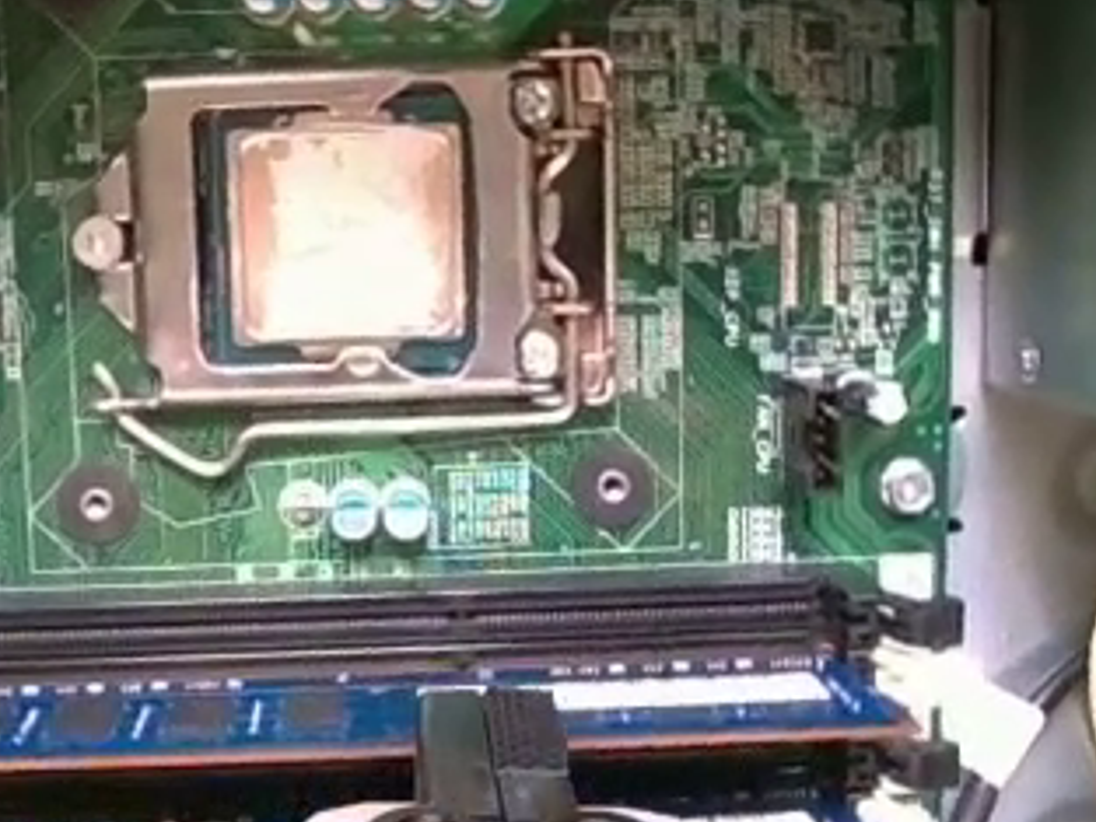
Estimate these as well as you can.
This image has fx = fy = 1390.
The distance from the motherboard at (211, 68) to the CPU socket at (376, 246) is 3.4cm.
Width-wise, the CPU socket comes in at 5.2cm.
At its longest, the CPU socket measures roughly 7.3cm.
